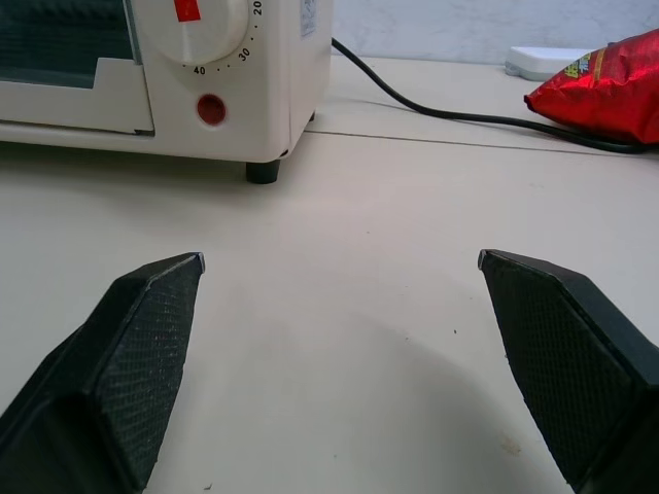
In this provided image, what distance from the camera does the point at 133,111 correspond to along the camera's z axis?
184 mm

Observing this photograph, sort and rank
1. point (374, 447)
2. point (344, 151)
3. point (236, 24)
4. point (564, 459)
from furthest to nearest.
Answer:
1. point (344, 151)
2. point (236, 24)
3. point (374, 447)
4. point (564, 459)

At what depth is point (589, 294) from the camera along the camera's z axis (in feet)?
0.225

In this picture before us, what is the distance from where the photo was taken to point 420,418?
0.101 m

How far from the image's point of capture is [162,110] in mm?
183

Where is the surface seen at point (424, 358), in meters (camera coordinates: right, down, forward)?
(0.029, 0.032, 0.117)

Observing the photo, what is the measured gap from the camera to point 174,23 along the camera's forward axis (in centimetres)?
15.5

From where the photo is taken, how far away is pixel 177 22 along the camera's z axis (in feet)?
0.506

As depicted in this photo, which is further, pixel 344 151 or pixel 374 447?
pixel 344 151

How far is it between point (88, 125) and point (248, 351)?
14.3cm

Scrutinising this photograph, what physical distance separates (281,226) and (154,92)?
0.082 m

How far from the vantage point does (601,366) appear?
2.38 inches

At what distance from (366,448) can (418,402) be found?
19 millimetres

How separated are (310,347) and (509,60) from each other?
0.558m

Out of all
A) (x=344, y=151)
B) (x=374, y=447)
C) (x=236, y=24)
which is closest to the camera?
(x=374, y=447)

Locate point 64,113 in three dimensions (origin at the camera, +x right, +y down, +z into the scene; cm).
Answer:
(-12.1, -6.2, 18.9)

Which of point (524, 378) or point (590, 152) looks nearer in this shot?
point (524, 378)

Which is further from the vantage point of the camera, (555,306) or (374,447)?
(374,447)

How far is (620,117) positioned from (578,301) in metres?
0.286

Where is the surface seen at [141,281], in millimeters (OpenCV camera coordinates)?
(-33, 6, 73)

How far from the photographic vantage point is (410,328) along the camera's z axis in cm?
12.7

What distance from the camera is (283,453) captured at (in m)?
0.095
